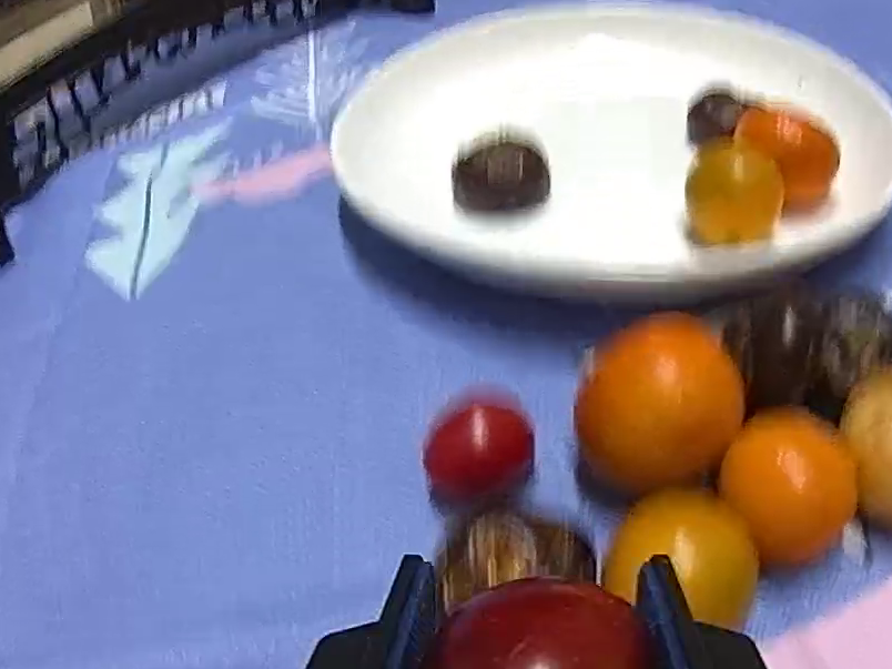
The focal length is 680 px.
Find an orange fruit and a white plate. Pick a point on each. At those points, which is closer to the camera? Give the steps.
Orange fruit: pixel (662, 396), depth ≈ 16.2 cm
White plate: pixel (600, 81), depth ≈ 34.4 cm
Comparison: 16.2 < 34.4
Answer: orange fruit
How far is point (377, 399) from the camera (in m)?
0.222
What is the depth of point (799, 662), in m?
0.153
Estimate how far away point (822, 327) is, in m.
0.183
